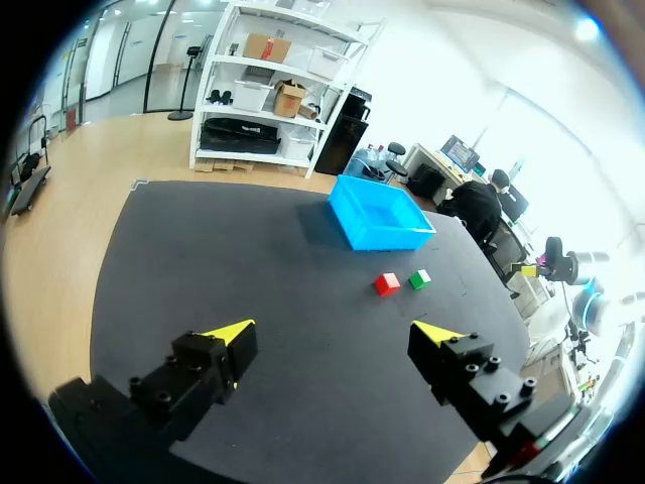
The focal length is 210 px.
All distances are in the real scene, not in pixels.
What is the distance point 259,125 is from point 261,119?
3.78 inches

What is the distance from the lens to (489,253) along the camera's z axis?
1631 millimetres

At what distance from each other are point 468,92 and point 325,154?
2.395 meters

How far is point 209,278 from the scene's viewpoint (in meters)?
0.253

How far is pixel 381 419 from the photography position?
212 mm

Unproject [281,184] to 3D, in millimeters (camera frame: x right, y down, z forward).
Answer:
(-430, -535, 1723)

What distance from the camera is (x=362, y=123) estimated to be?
5.919 ft

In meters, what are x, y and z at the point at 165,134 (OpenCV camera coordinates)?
(-1.790, -1.207, 1.512)

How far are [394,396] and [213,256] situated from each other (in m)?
0.336

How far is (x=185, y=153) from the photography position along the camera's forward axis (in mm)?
1476

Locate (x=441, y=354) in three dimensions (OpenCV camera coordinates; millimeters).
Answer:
(43, 42, 68)

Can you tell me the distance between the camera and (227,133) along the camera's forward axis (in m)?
1.397

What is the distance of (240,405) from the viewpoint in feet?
0.547

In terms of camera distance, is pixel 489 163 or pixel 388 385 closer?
pixel 388 385

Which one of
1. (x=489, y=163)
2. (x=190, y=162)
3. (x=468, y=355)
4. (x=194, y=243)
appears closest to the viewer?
(x=468, y=355)

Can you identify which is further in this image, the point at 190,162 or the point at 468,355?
the point at 190,162

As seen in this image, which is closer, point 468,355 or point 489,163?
point 468,355

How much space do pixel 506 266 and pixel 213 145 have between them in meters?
3.310

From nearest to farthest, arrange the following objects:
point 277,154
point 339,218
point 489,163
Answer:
1. point 339,218
2. point 277,154
3. point 489,163

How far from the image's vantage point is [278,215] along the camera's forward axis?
1.311 feet

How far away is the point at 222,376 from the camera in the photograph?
0.208 feet

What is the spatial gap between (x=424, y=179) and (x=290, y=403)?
3.036m

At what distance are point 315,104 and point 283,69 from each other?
0.683 metres
